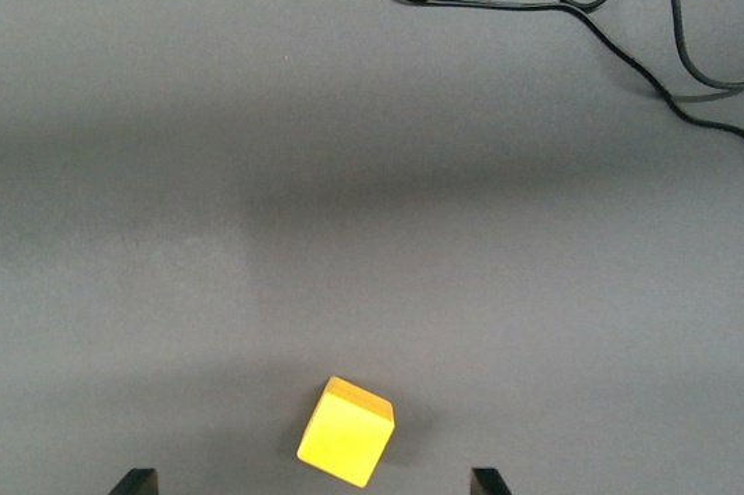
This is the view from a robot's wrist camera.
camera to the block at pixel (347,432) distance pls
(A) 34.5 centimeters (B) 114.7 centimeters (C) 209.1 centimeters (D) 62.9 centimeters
(A)
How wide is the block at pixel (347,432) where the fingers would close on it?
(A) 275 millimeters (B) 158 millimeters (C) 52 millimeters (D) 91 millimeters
(C)
